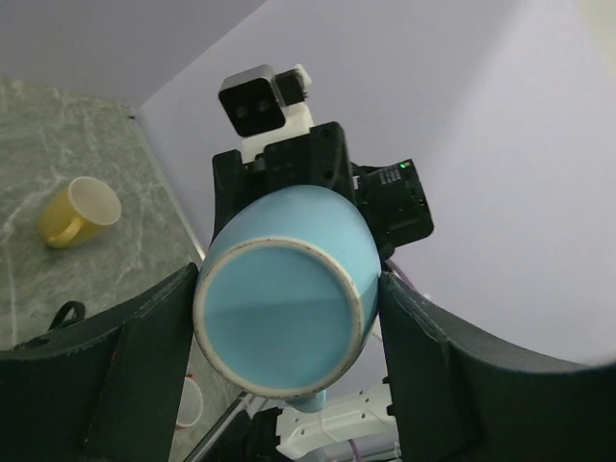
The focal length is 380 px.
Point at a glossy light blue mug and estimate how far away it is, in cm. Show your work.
Location: (285, 307)
Edge pixels: (206, 257), (372, 324)
Span in the image = sqrt((372 - 206)^2 + (324 - 257)^2) = 179 px
Real span ≈ 6.0 cm
Distance from the camera = focal length * real span / span in the image = 380 * 6.0 / 179 = 12.7 cm
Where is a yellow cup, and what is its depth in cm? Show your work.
Location: (82, 218)
Edge pixels: (61, 189), (92, 236)
Span in the image = sqrt((92 - 61)^2 + (236 - 189)^2) = 56 px
Real span ≈ 7.5 cm
Distance from the camera = focal length * real span / span in the image = 380 * 7.5 / 56 = 50.9 cm
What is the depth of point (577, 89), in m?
0.677
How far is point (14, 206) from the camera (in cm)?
54.6
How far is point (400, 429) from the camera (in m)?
0.113
